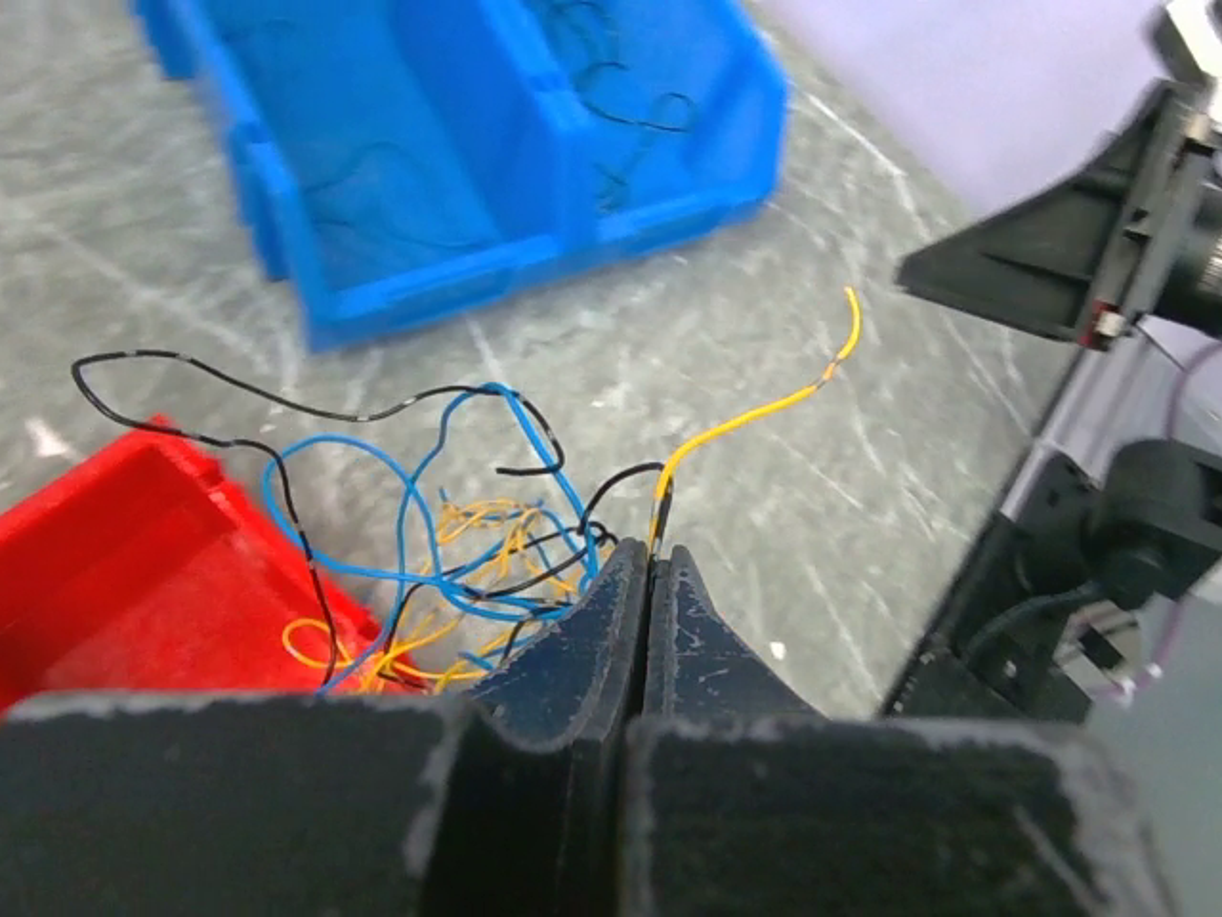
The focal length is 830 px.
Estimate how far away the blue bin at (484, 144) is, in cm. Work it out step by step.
Real span ~ 31.2 cm
Opposite edges: (231, 174), (778, 174)
Span in the image = 778 - 231 = 547 px
Depth = focal length * real span / span in the image = 830 * 31.2 / 547 = 47.3 cm
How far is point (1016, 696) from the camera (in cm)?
53.6
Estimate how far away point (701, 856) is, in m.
0.031
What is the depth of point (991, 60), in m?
0.652
